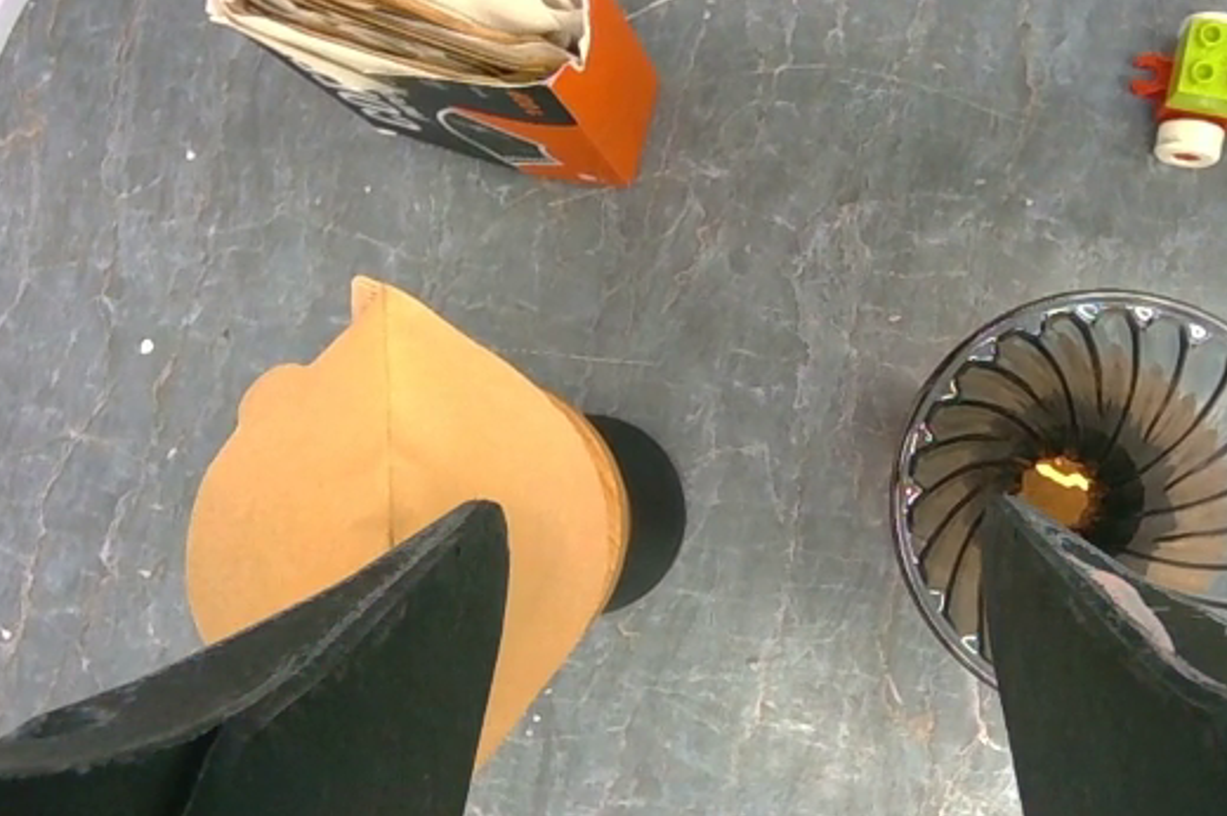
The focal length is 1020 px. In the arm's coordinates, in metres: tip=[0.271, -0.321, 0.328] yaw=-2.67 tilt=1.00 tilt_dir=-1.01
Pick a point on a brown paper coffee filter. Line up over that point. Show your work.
Brown paper coffee filter: pixel (392, 432)
Where the gripper would land: (839, 509)
Error right in the image ≈ -0.112 m
Error up in the image ≈ 0.022 m
Image right, in the arm's axes = (cos(yaw), sin(yaw)) = (cos(-2.67), sin(-2.67)) = (-0.891, -0.454)
Image up, in the arm's axes = (-sin(yaw), cos(yaw)) = (0.454, -0.891)
Move = error right * image right + error up * image up = -0.112 * (-0.891, -0.454) + 0.022 * (0.454, -0.891) = (0.110, 0.031) m
Target = tip + move = (0.271, -0.321) + (0.110, 0.031) = (0.381, -0.290) m
Distance to move = sqrt(0.110^2 + 0.031^2) = 0.114 m
Lined up to begin with (within 0.02 m)? 0.114 >= 0.02, so no
